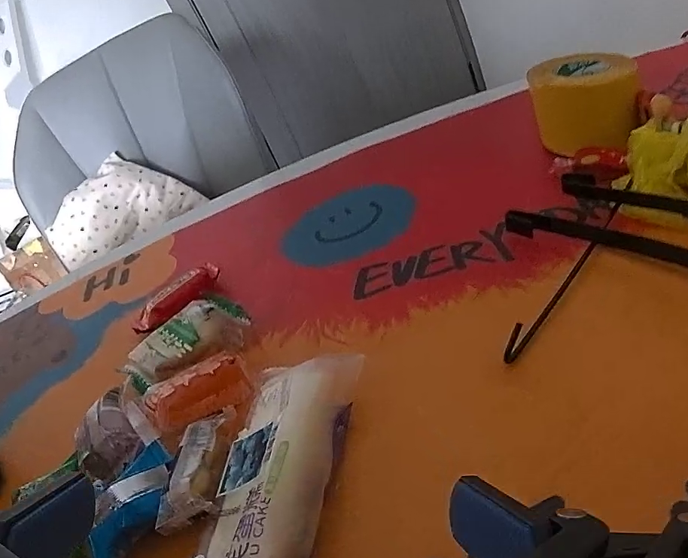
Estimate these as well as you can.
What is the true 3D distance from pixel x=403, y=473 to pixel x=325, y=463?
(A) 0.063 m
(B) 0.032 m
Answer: B
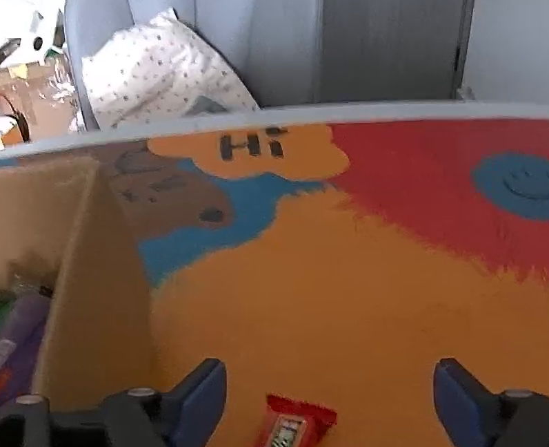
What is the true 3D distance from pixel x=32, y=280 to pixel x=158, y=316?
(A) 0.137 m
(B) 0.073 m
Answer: B
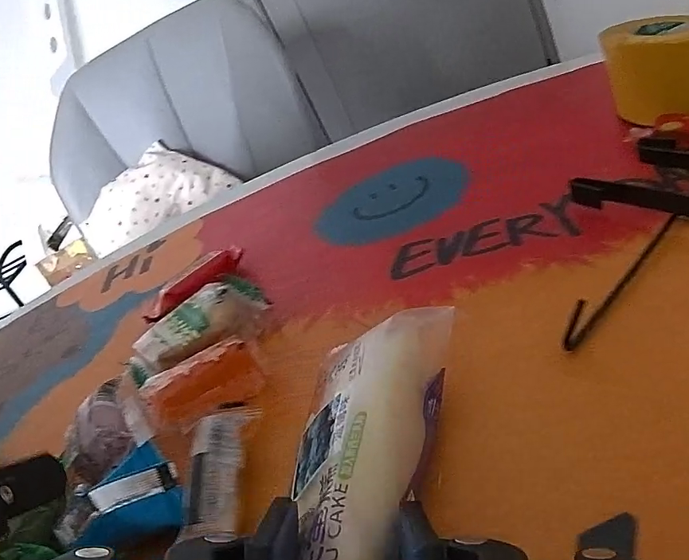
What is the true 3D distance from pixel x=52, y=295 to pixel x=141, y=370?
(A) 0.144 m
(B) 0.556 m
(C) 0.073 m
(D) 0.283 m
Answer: D
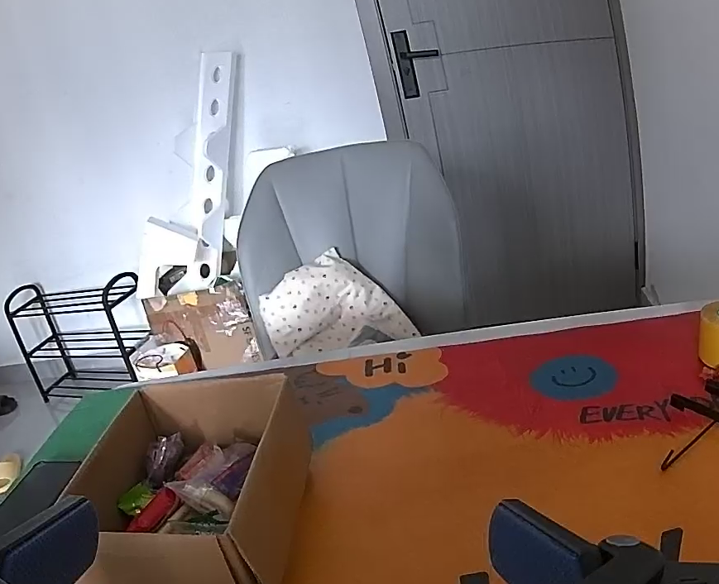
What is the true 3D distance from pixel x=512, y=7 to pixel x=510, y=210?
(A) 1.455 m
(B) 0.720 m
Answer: B
